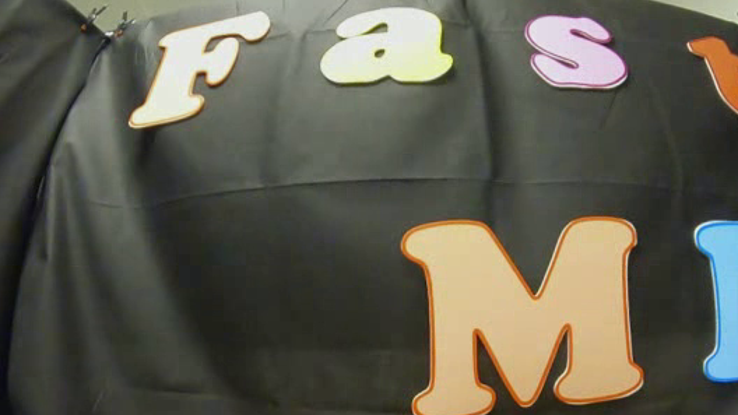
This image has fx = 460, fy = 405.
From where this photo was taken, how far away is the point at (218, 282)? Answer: 64.9 cm
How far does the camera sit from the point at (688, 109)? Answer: 68.3 cm
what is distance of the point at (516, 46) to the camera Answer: 78.0 cm
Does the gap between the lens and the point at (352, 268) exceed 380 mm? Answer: Yep
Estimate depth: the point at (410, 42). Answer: 82.9 cm
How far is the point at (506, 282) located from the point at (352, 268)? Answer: 21.7 cm
